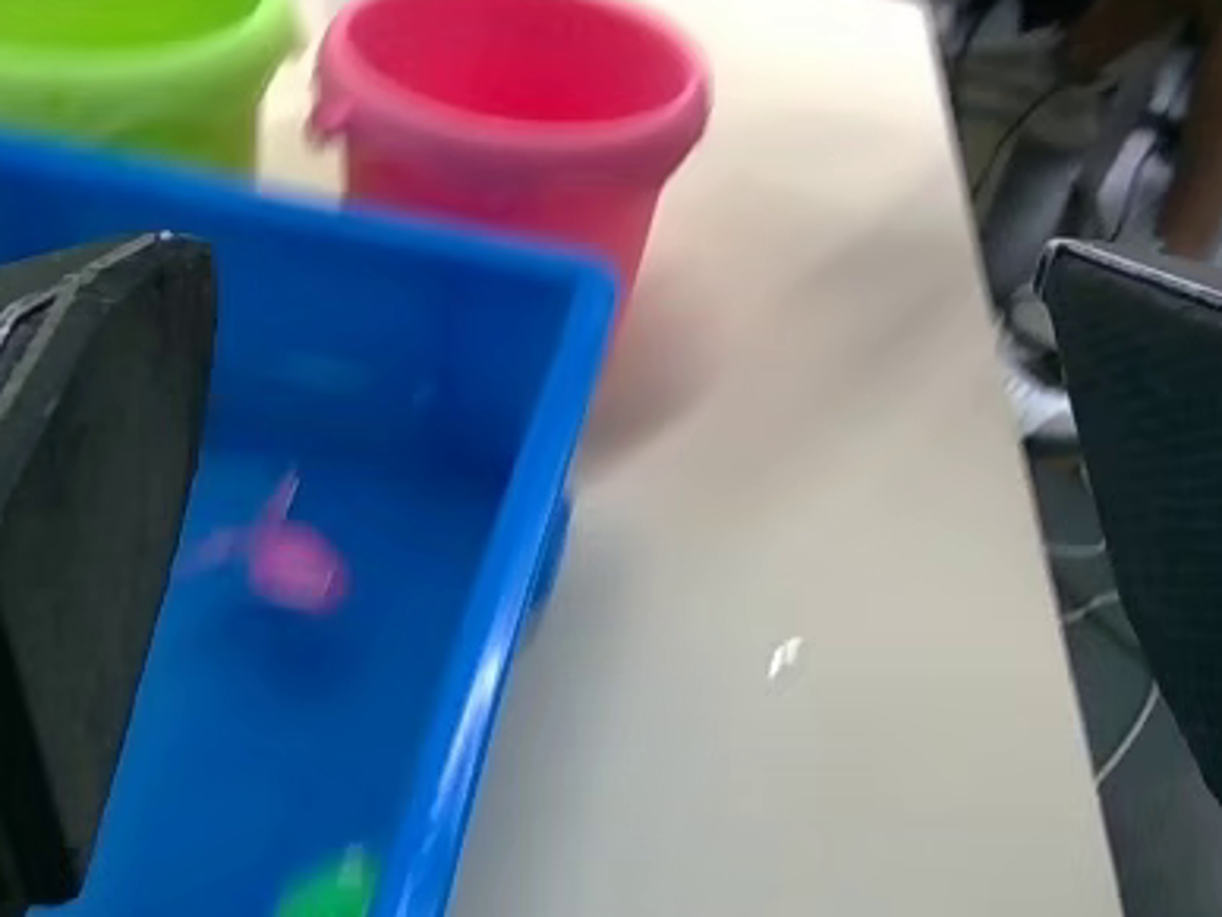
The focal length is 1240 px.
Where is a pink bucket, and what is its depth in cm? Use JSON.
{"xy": [455, 130], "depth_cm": 31.1}
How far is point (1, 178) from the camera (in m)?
0.30
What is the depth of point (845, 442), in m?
0.38
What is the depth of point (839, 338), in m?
0.41
